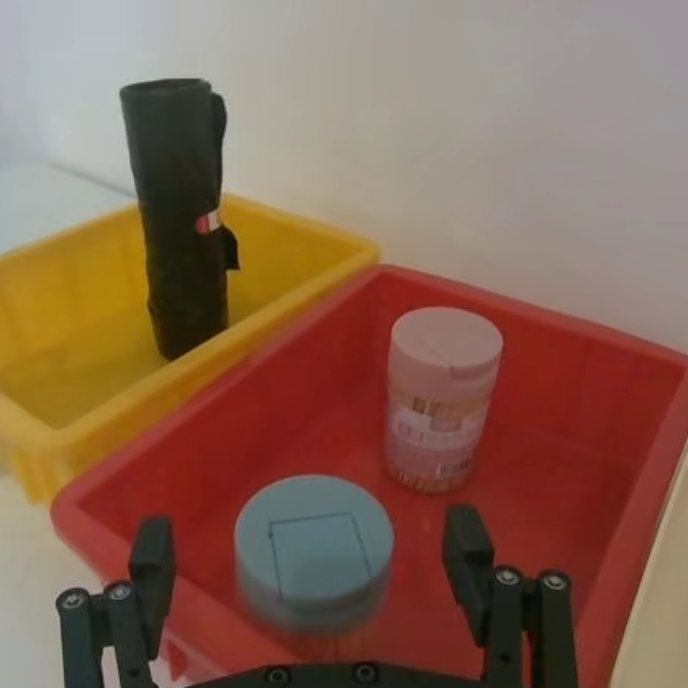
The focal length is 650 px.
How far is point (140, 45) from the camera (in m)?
0.54
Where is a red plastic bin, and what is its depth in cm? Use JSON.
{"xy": [610, 426], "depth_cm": 32.6}
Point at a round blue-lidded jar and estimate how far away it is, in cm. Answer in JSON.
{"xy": [313, 556], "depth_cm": 19.0}
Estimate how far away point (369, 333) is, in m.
0.38
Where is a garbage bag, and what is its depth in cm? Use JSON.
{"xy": [177, 195], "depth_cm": 34.0}
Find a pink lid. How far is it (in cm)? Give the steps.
Location: (446, 341)
Endpoints: (390, 354), (500, 354)
Span in the image = 500 − 390 = 110 px
Physical span ≈ 4.7 cm
Distance from the camera = focal length × physical span / span in the image = 650 × 4.7 / 110 = 27.8 cm
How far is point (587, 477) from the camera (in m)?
0.33
